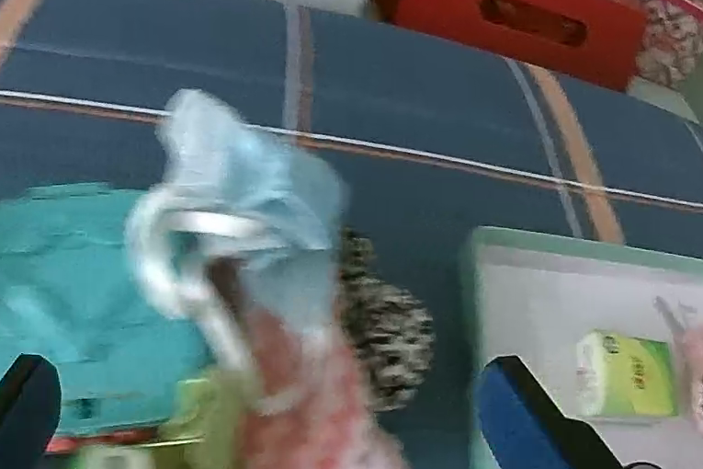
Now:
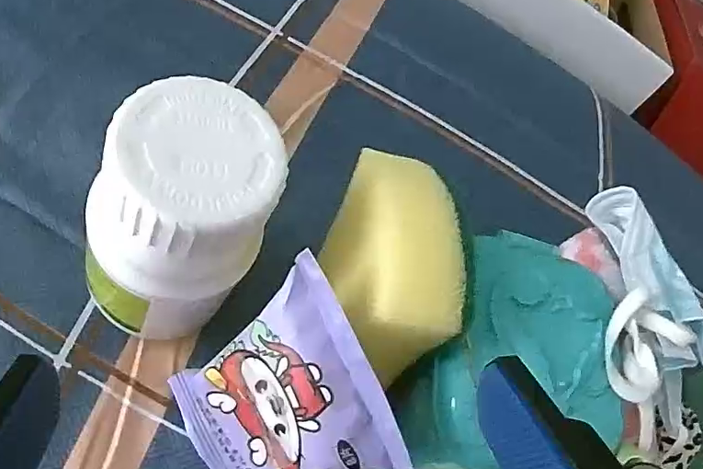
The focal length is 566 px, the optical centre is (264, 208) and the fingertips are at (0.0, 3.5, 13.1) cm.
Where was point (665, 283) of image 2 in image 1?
[243, 172]
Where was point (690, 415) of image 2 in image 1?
[401, 301]
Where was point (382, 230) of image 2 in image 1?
out of view
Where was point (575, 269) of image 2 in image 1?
[116, 198]
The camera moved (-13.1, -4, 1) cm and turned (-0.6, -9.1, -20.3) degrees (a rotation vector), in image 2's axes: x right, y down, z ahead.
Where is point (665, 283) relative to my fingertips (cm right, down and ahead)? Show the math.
In image 1: (243, 172)
Lens distortion: too large to triangulate
Estimated depth ≈ 18.2 cm
Right of the camera ≈ 15.9 cm
Down from the camera ≈ 3.0 cm
From the fingertips = (right, down, depth) − fingertips = (15.9, 3.0, 18.2) − (0.0, 3.5, 13.1) = (15.9, -0.5, 5.1) cm
Would the fingertips close on that exact spot? no
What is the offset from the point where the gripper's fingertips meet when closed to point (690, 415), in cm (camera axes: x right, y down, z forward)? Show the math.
In image 1: (401, 301)
Lens distortion: too large to triangulate
Estimated depth ≈ 20.4 cm
Right of the camera ≈ 20.8 cm
Down from the camera ≈ 10.0 cm
From the fingertips = (right, down, depth) − fingertips = (20.8, 10.0, 20.4) − (0.0, 3.5, 13.1) = (20.8, 6.5, 7.3) cm
Would the fingertips close on that exact spot? no
